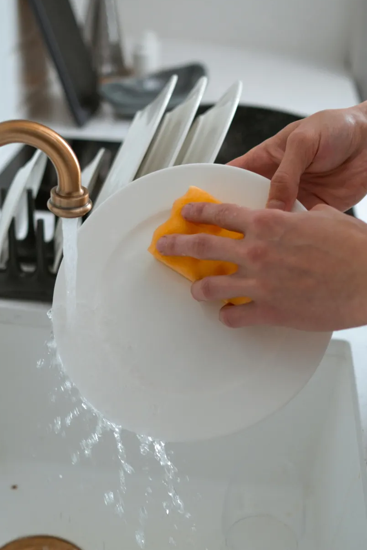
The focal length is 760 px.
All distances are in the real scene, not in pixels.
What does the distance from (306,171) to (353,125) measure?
0.07 m

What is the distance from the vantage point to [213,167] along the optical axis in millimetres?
759

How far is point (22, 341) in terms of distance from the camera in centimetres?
99

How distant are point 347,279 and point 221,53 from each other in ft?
5.48

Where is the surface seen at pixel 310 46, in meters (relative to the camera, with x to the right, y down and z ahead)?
(0.38, -0.68, 2.27)

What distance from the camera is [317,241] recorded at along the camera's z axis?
2.09 feet

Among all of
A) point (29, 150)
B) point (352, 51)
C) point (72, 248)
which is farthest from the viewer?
point (352, 51)

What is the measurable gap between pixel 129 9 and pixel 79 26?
599mm

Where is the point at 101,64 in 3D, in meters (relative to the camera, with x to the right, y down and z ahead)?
(-0.19, -0.50, 1.78)

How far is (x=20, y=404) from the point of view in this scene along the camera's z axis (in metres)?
1.02

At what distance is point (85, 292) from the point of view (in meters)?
0.77

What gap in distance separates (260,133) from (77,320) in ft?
2.70

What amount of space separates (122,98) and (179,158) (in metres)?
0.70

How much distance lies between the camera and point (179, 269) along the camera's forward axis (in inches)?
29.7

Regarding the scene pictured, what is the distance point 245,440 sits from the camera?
3.33 feet

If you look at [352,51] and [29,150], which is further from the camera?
[352,51]

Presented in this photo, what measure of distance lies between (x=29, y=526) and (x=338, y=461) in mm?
380

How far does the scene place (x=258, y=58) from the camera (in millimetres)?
2133

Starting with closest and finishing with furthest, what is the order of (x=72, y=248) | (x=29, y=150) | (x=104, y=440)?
(x=72, y=248) → (x=104, y=440) → (x=29, y=150)

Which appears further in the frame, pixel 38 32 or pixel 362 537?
pixel 38 32

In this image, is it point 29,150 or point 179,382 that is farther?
point 29,150

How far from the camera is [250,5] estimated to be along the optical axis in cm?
222

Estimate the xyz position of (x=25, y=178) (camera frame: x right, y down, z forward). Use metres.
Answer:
(-0.20, -0.12, 0.98)
